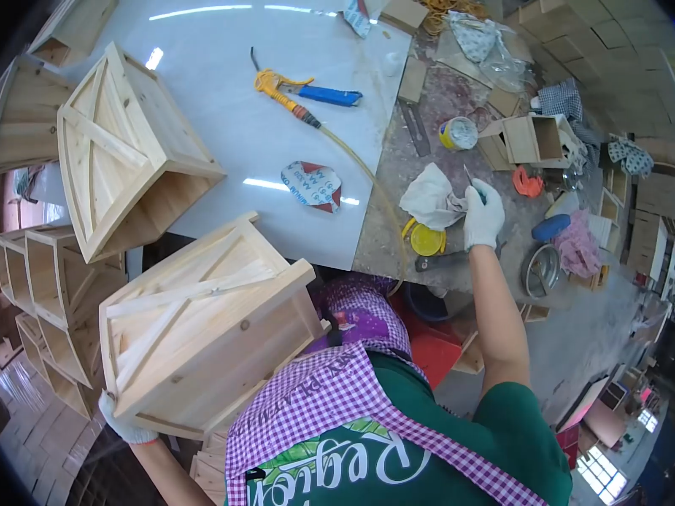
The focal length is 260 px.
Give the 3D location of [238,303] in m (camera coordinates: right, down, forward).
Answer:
(-0.133, 0.067, 0.324)

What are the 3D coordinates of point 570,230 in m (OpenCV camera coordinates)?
(0.753, -0.078, 0.585)

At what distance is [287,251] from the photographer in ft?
1.767

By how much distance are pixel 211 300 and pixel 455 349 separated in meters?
1.018

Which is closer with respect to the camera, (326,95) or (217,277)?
(217,277)

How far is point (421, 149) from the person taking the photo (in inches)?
21.42

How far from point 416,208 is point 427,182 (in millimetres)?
69

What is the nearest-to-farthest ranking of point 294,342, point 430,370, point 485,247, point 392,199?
point 485,247
point 294,342
point 392,199
point 430,370

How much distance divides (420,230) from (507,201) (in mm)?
285

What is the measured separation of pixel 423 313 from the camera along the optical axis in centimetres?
103.5

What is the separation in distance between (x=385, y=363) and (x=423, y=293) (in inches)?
28.16

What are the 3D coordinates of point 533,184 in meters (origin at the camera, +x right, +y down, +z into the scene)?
(0.543, -0.196, 0.554)

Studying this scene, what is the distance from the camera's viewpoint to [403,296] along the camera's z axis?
1.011 metres

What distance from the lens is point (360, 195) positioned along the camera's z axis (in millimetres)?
538

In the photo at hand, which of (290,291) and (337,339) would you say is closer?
(290,291)

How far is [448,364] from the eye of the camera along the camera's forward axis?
966 millimetres

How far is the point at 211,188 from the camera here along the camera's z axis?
492 mm

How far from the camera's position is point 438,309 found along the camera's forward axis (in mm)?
1047

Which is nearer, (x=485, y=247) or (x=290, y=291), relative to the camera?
(x=290, y=291)

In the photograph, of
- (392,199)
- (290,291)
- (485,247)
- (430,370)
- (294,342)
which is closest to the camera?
(290,291)

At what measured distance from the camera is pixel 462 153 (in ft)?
1.814

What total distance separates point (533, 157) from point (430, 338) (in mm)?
805

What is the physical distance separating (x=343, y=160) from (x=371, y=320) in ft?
1.090
